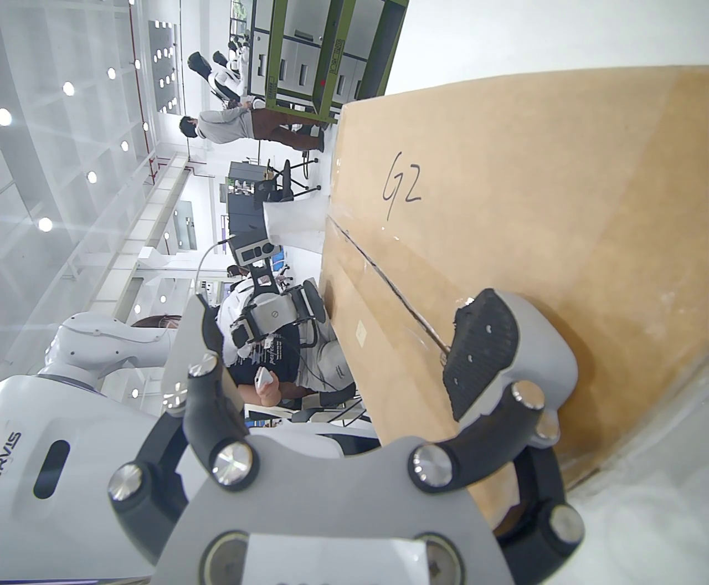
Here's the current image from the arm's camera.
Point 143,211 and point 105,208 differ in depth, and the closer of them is point 105,208.
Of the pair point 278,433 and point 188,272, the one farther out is point 188,272.
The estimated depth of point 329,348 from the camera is 3.5 feet.
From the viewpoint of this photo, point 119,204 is 16.2 feet away.
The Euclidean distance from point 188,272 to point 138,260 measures 3.0 feet.
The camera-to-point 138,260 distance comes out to 16.3 feet.
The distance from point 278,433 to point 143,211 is 22.1 feet.
